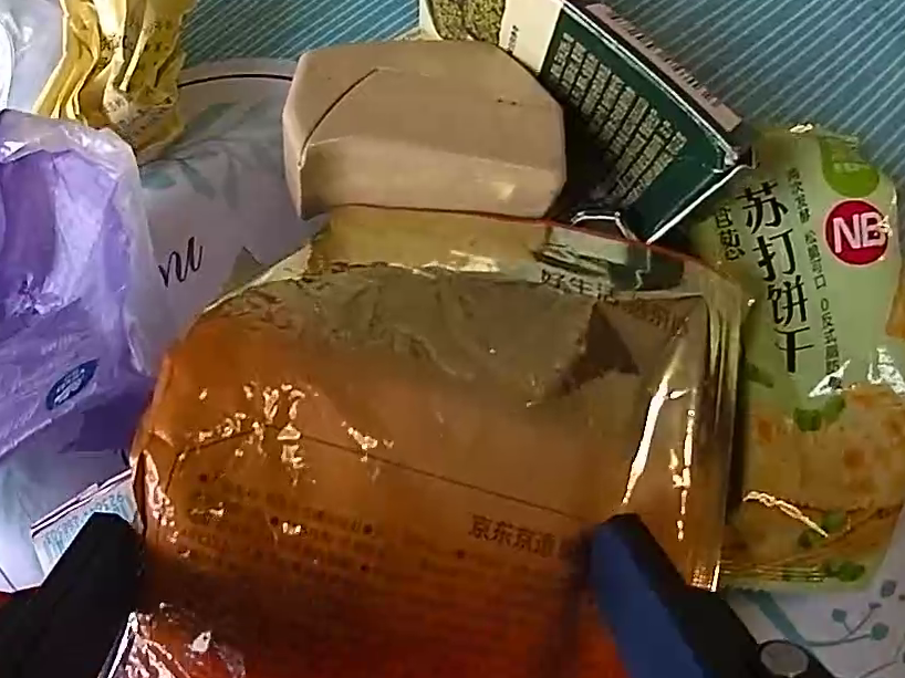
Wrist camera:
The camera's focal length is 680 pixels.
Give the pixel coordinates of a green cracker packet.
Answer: (818, 355)
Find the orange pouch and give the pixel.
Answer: (386, 521)
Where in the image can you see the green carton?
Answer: (607, 79)
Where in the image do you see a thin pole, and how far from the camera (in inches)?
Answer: No thin pole visible
